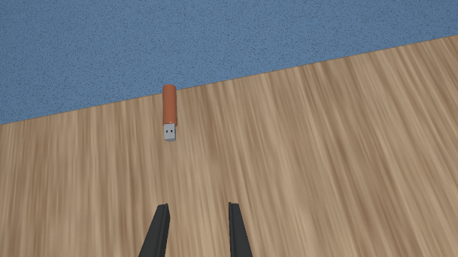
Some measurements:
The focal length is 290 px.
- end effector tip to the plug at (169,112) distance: 10.2 centimeters
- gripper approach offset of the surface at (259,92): 11.6 centimeters
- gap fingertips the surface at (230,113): 10.6 centimeters
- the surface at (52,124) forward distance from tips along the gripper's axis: 10.8 centimeters
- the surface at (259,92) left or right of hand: right
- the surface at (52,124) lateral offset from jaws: 12.6 centimeters left
